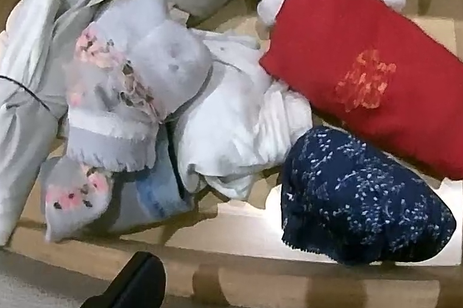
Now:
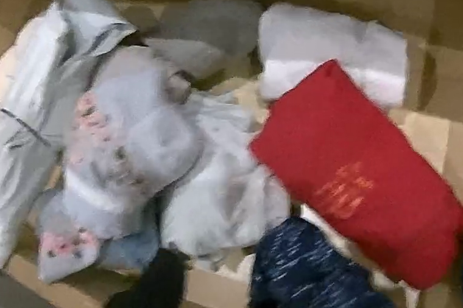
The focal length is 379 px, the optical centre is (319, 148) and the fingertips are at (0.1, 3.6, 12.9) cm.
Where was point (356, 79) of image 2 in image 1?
out of view
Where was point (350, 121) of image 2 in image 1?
[358, 11]
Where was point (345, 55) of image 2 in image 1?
out of view
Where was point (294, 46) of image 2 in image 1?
out of view
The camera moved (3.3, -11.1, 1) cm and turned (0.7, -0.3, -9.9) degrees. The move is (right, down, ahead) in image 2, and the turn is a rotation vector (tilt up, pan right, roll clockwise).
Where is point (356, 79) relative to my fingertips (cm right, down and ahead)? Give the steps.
In image 1: out of view, so can't triangulate
Depth ≈ 30.0 cm
Right of the camera = (x − centre x) × depth / focal length = (356 − 319) × 30.0 / 379 = 2.9 cm
Down from the camera = (y − centre y) × depth / focal length = (79 − 148) × 30.0 / 379 = -5.5 cm
Offset = (right, down, depth) − fingertips = (2.9, -5.5, 30.0) − (0.1, 3.6, 12.9) = (2.8, -9.1, 17.1) cm
Between the fingers? no
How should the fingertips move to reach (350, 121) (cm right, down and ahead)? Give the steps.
In image 1: (358, 11)
Lens distortion: too large to triangulate
Depth ≈ 27.7 cm
Right of the camera = (x − centre x) × depth / focal length = (350 − 319) × 27.7 / 379 = 2.3 cm
Down from the camera = (y − centre y) × depth / focal length = (121 − 148) × 27.7 / 379 = -2.0 cm
Offset = (right, down, depth) − fingertips = (2.3, -2.0, 27.7) − (0.1, 3.6, 12.9) = (2.2, -5.6, 14.8) cm
Between the fingers? no
